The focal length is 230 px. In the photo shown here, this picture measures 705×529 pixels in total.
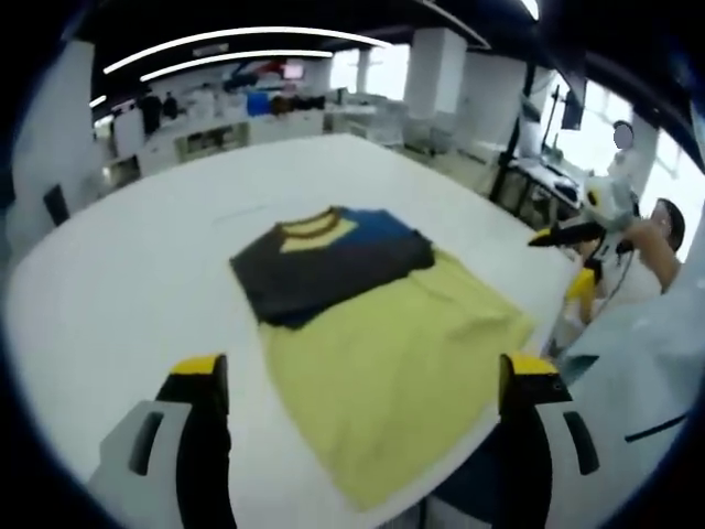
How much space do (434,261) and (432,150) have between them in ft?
10.909

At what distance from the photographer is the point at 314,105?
7.040 ft

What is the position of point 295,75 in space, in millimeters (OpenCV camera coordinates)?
(-1369, -3813, 3673)

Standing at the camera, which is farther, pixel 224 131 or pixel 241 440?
pixel 224 131

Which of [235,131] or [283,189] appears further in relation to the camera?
[235,131]

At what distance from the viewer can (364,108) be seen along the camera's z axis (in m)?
2.875

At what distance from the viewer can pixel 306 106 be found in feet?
6.880

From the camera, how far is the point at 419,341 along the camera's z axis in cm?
27.4

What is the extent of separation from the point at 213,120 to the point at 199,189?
5.802 feet

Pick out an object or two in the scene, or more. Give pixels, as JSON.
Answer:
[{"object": "white table", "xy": [132, 276]}]

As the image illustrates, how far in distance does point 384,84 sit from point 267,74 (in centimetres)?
285.1

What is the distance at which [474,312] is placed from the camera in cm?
30.8

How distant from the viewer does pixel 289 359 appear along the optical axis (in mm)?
237

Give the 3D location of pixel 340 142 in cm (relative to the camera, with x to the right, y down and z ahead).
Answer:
(-9.2, -52.3, 97.7)

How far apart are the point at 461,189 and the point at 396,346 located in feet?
2.009

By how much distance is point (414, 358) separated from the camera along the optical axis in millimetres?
255

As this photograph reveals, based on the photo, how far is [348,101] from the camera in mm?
3242

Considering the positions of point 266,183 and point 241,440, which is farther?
point 266,183
